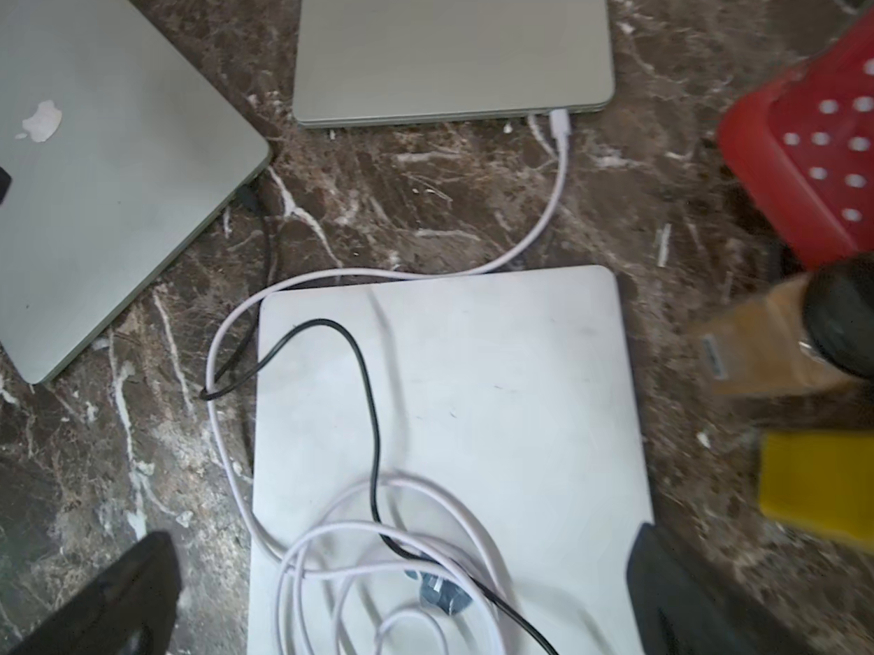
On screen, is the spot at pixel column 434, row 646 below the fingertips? yes
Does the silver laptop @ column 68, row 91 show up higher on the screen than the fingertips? yes
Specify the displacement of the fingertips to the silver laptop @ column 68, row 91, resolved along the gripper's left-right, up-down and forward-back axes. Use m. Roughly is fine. 0.26 meters left, 0.05 meters up and 0.31 meters forward
